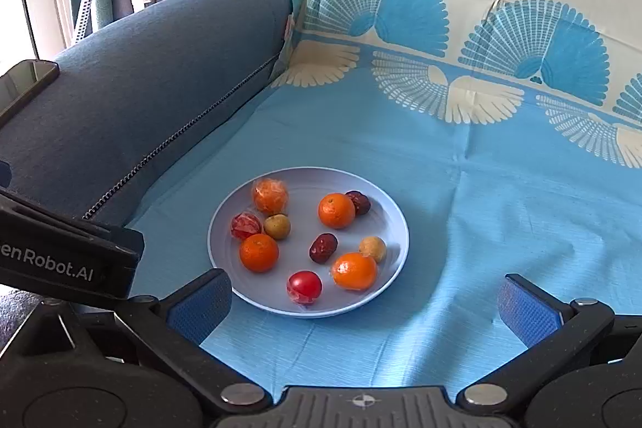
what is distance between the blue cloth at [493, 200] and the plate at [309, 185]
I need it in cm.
Approximately 22.0 centimeters.
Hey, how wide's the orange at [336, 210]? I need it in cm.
That'd be about 3.9 centimeters.
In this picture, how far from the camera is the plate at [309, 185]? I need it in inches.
Depth: 18.4 inches.
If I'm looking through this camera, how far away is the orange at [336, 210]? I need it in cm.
The depth is 42.0 centimeters.
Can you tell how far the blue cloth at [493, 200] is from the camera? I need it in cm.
About 48.5 centimeters from the camera.
